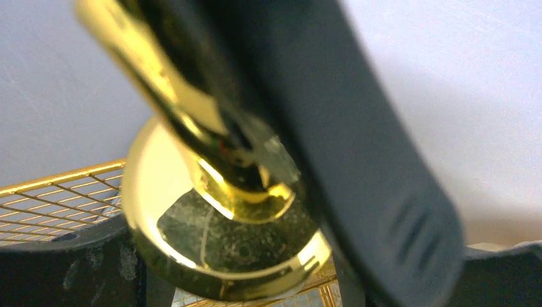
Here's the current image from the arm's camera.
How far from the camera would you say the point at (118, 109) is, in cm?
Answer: 29.2 centimetres
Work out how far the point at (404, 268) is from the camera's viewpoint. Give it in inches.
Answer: 2.5 inches
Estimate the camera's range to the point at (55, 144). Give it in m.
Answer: 0.244 metres
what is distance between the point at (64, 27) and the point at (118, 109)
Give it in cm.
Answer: 10.2 centimetres
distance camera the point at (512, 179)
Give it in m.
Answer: 0.211 metres
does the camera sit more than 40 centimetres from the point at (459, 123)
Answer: no
